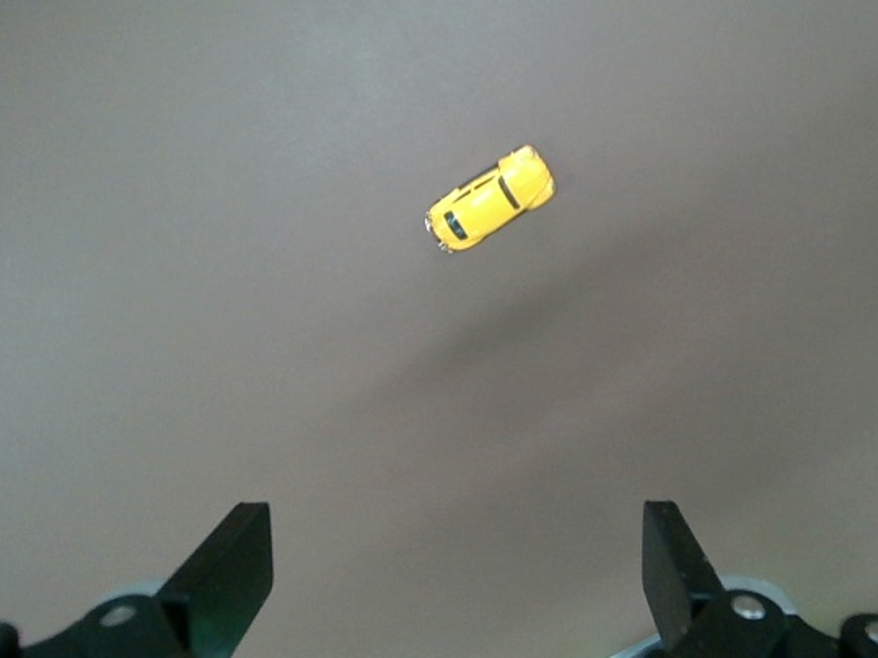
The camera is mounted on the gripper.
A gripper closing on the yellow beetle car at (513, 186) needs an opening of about 5 cm.
